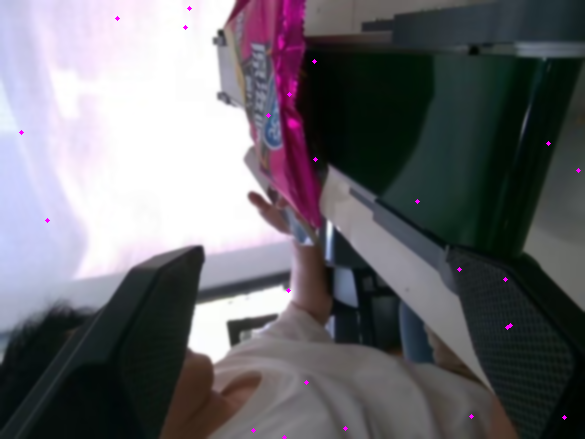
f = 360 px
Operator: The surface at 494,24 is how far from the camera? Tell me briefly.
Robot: The depth is 76 mm.
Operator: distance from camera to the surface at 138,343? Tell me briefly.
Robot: 64 mm.
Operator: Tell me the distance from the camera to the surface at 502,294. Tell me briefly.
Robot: 75 mm.
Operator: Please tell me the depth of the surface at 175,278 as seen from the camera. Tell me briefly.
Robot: Maybe 80 mm.
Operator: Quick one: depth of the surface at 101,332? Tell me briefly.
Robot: It's roughly 61 mm from the lens.
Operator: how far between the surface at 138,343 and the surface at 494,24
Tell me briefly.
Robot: It's about 97 mm.
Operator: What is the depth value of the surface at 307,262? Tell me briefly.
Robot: Maybe 778 mm.
